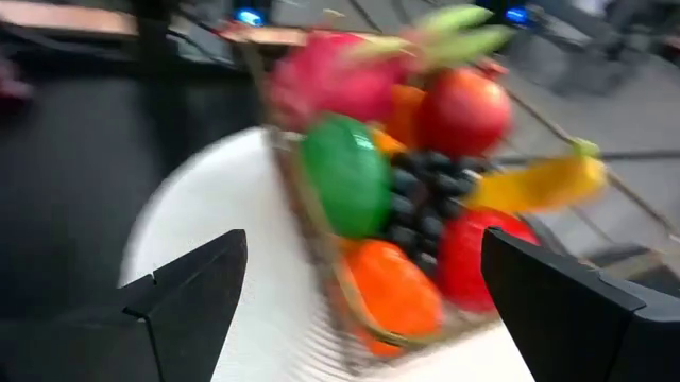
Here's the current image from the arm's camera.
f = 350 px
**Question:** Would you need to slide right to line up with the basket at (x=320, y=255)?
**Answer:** No

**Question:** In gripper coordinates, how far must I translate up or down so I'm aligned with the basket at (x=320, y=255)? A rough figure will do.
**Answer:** Down by 4 in

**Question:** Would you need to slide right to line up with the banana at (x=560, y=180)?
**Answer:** Yes

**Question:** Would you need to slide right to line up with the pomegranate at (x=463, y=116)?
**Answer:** Yes

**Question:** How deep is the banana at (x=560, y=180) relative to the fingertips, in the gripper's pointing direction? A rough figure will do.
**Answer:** 5 in

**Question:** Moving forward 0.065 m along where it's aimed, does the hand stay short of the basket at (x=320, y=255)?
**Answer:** Yes

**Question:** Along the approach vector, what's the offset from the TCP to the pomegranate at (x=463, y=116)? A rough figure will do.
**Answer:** 7 in

